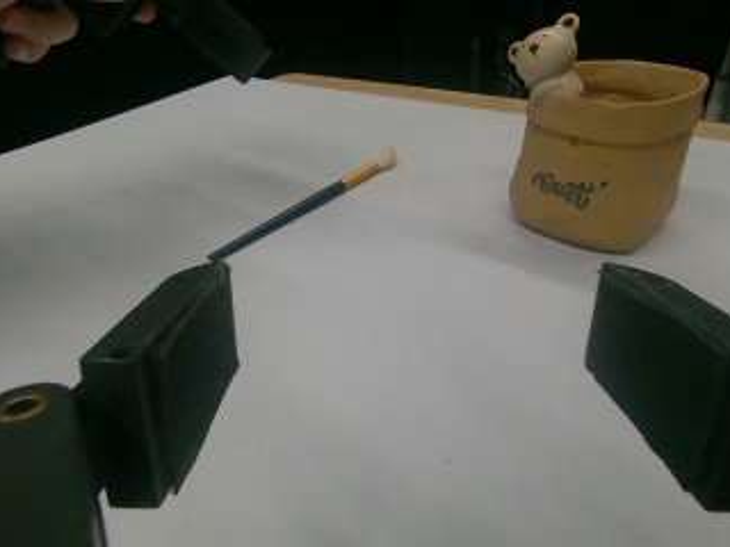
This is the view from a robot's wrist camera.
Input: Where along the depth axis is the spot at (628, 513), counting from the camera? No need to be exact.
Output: roughly 0.15 metres
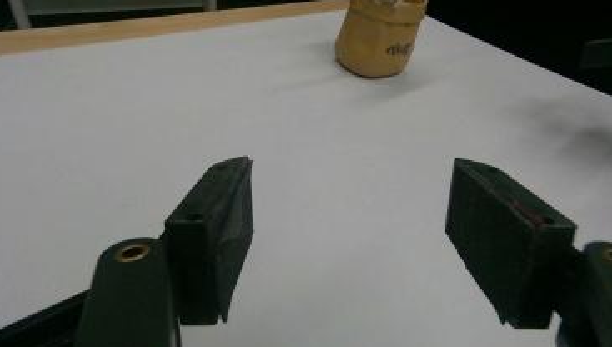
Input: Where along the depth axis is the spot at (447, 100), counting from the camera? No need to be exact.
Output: roughly 0.37 metres
